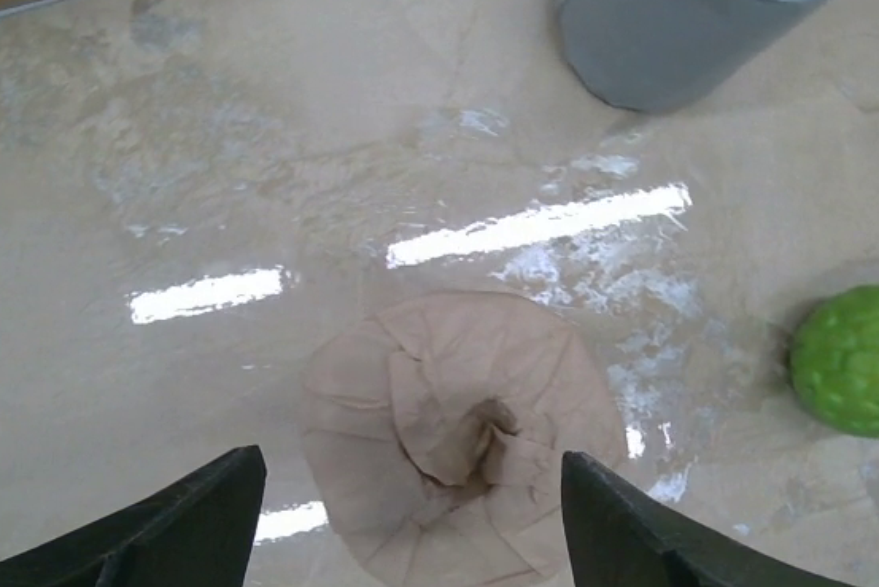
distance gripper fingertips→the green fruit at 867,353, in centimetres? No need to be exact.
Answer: It measures 23 centimetres.
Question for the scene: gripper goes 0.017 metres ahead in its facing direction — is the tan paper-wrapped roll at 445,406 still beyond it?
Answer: Yep
